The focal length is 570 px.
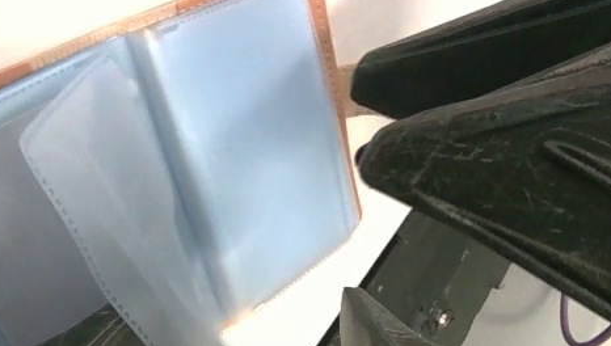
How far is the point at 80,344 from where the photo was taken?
0.093 meters

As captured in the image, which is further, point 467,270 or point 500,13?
point 467,270

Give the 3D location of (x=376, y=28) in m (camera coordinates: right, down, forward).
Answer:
(0.029, -0.059, 0.242)

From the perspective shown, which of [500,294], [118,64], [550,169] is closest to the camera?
[550,169]

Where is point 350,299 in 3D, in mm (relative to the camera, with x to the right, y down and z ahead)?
(10, 29, 128)

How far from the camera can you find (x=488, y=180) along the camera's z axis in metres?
0.120

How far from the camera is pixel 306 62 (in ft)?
0.636

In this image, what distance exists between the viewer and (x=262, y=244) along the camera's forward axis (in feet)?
0.619

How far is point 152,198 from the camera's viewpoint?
15.0 centimetres

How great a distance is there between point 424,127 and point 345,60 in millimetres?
117

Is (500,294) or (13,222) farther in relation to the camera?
(500,294)

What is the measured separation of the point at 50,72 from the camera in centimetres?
13.3

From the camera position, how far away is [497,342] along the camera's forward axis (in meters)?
0.434

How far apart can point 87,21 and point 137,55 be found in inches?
0.56

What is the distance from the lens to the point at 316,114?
20.1cm

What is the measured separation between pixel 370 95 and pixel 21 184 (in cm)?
9.5

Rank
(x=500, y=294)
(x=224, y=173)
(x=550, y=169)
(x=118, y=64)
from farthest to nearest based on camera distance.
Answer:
(x=500, y=294) → (x=224, y=173) → (x=118, y=64) → (x=550, y=169)

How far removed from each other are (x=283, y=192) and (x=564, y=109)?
10.0 cm

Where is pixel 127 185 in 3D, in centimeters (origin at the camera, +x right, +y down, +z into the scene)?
(-4.4, 0.3, 14.0)

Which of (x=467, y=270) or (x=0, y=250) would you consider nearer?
(x=0, y=250)

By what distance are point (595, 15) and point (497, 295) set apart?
11.77 inches

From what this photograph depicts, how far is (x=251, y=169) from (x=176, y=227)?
1.24 inches

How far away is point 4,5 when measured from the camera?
0.410ft
